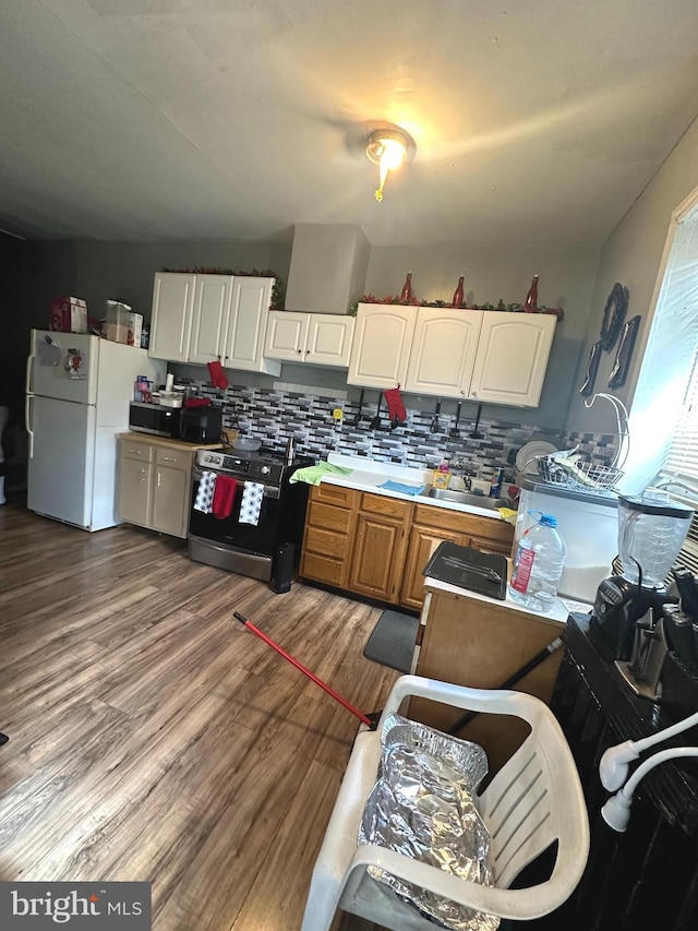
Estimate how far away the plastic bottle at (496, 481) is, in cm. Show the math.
Opposite edges: (500, 467), (493, 498)
True size ≈ 23.8 cm
Size in the image = sqrt((500 - 493)^2 + (498 - 467)^2) = 32 px
Focal length ≈ 370 px
Distance = focal length * true size / size in the image = 370 * 23.8 / 32 = 275.2 cm
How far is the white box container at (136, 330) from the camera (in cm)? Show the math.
Opposite edges: (136, 313), (134, 347)
True size ≈ 31.0 cm
Size in the image = sqrt((136 - 134)^2 + (347 - 313)^2) = 34 px
Distance = focal length * true size / size in the image = 370 * 31.0 / 34 = 337.4 cm
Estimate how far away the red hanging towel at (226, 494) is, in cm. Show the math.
Opposite edges: (227, 475), (220, 519)
True size ≈ 34.1 cm
Size in the image = sqrt((227 - 220)^2 + (519 - 475)^2) = 45 px
Distance = focal length * true size / size in the image = 370 * 34.1 / 45 = 280.4 cm
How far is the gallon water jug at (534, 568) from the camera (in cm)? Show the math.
Opposite edges: (550, 515), (528, 609)
True size ≈ 35.0 cm
Size in the image = sqrt((550 - 528)^2 + (609 - 515)^2) = 97 px
Distance = focal length * true size / size in the image = 370 * 35.0 / 97 = 133.5 cm
